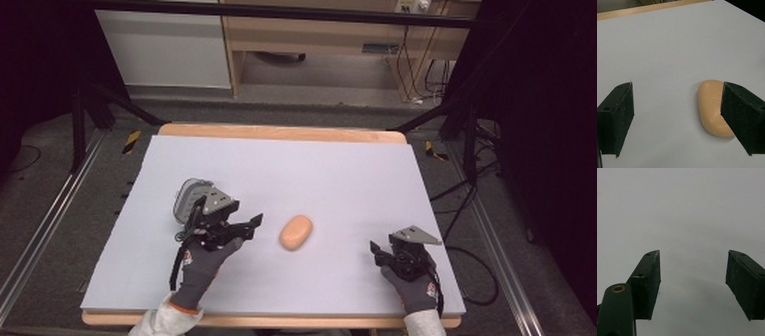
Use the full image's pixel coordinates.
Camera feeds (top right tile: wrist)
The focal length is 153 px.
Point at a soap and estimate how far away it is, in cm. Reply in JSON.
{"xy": [712, 106], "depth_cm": 20.8}
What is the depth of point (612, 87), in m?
0.238
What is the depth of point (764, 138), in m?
0.070
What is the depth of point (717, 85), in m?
0.233
